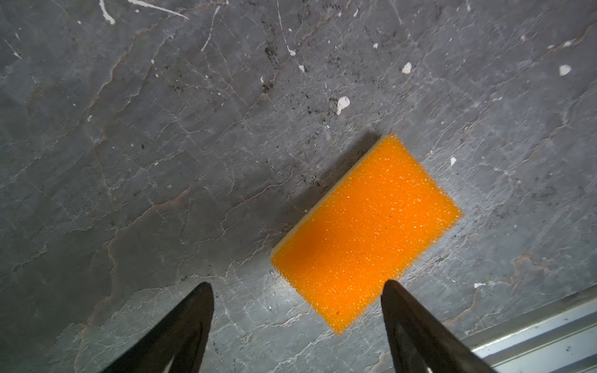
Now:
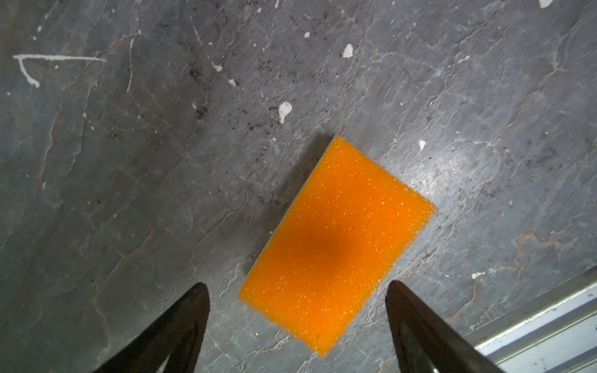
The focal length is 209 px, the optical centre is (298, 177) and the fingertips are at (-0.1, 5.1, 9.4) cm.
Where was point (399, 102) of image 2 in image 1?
[440, 120]
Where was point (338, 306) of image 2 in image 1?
[362, 287]
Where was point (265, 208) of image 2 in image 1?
[305, 187]
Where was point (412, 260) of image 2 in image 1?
[426, 261]
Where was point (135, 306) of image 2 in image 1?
[152, 258]
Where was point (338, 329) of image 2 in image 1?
[358, 309]
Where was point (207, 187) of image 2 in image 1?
[256, 156]
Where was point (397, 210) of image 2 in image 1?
[430, 209]
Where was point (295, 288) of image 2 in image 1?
[326, 264]
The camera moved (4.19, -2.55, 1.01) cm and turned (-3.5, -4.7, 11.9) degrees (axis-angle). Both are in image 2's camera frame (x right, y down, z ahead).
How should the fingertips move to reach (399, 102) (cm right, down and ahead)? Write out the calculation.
In image 1: (440, 120)
Lens distortion: small
Corrected for the turn = (440, 120) rotated by (3.5, 4.7, -11.9) degrees = (452, 70)
Parallax in x = 452 - 399 = 53 px
Pixels from centre = 452 - 298 = 154 px
Depth = (focal length * move right - pixels from centre * move ahead) / parallax = (209 * 4.19 - 154 * 1.01) / 53 = (875.71 - 155.54) / 53 = 720.17 / 53 = 13.6 cm
Right of the camera ~ 6.6 cm
Down from the camera ~ -4.6 cm
From the fingertips = (right, down, depth) - fingertips = (6.6, -4.6, 13.6) - (-0.1, 5.1, 9.4) = (6.7, -9.7, 4.2) cm
If I closed now, would that point be between the fingertips? no
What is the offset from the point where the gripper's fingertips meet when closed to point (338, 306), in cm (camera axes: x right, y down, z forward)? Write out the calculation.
In image 1: (362, 287)
Lens distortion: small
Corrected for the turn = (362, 287) rotated by (3.5, 4.7, -11.9) degrees = (399, 257)
Parallax in x = 399 - 338 = 61 px
Pixels from centre = 399 - 298 = 101 px
Depth = (focal length * move right - pixels from centre * move ahead) / parallax = (209 * 4.19 - 101 * 1.01) / 61 = (875.71 - 102.01) / 61 = 773.7 / 61 = 12.7 cm
Right of the camera ~ 2.5 cm
Down from the camera ~ 7.4 cm
From the fingertips = (right, down, depth) - fingertips = (2.5, 7.4, 12.7) - (-0.1, 5.1, 9.4) = (2.6, 2.3, 3.3) cm
If I closed now, would that point be between the fingertips? no
